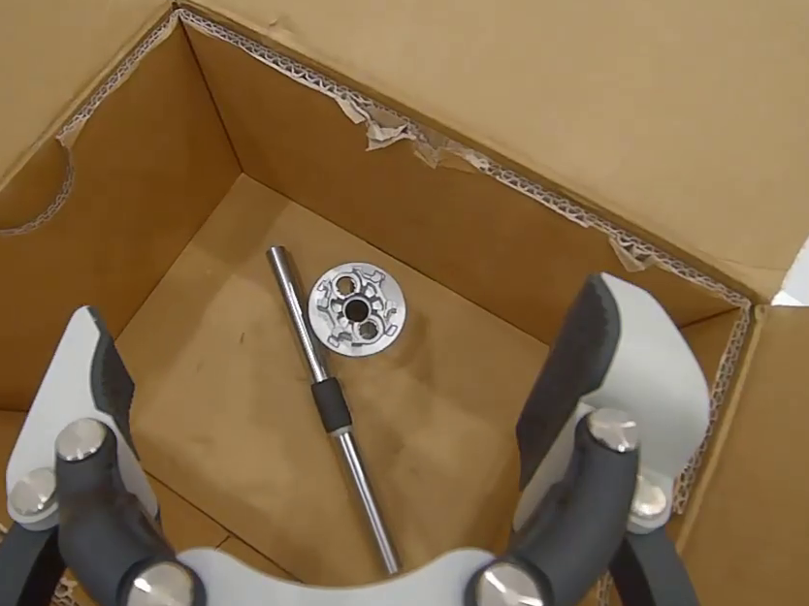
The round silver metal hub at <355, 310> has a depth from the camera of 0.285 metres.
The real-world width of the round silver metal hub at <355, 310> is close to 0.059 metres.
